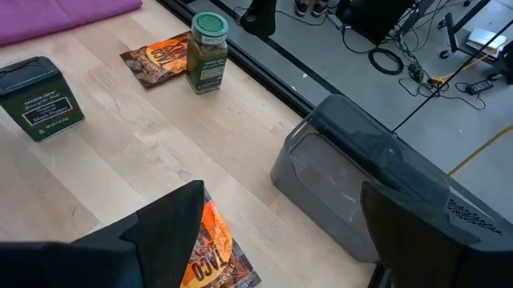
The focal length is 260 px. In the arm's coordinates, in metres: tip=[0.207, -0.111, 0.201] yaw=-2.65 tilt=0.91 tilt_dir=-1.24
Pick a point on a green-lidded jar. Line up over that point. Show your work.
Green-lidded jar: pixel (207, 47)
Spot straight below the gripper: (228, 257)
Offset right in the image ~ -0.050 m
Offset up in the image ~ 0.230 m
Image right, in the arm's axes = (cos(yaw), sin(yaw)) = (cos(-2.65), sin(-2.65)) = (-0.882, -0.472)
Image up, in the arm's axes = (-sin(yaw), cos(yaw)) = (0.472, -0.882)
Move = offset right * image right + offset up * image up = -0.050 * (-0.882, -0.472) + 0.230 * (0.472, -0.882) = (0.153, -0.179) m
New position = tip + move = (0.207, -0.111) + (0.153, -0.179) = (0.360, -0.290) m
Length of the move = sqrt(0.153**2 + (-0.179)**2) = 0.235 m
Lined up to begin with (within 0.02 m)? 0.235 >= 0.02, so no
